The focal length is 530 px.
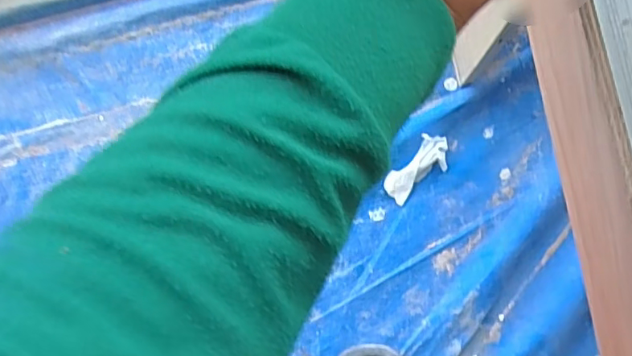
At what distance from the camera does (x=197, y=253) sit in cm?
15.2

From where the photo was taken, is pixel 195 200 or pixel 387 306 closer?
pixel 195 200

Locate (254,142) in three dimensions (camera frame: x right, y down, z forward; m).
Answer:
(-0.019, -0.011, 0.166)

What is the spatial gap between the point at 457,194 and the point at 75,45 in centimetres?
69.1

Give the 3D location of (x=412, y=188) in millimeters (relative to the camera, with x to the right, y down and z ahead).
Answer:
(153, 17, 846)

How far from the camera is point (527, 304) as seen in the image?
32.38 inches

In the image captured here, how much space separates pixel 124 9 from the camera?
0.91 metres

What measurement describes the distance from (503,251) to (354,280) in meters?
0.24

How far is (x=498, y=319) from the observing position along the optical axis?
833 mm

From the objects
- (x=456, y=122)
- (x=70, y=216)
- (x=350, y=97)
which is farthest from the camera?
(x=456, y=122)

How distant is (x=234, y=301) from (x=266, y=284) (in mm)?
12

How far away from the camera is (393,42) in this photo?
186mm

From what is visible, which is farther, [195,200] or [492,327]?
[492,327]

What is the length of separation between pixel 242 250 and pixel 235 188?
1.9 centimetres

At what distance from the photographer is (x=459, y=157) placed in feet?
2.77

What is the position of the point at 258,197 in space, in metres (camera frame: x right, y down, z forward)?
(-0.018, 0.006, 0.162)

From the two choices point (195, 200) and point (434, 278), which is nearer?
point (195, 200)

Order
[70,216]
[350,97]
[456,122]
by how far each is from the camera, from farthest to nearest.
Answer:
[456,122] → [350,97] → [70,216]

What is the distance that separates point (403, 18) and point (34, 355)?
151 millimetres

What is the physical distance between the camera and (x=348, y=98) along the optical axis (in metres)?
0.17

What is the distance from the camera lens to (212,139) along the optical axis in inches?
6.43

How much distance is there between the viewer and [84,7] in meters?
0.93

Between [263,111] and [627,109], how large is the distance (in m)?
0.15
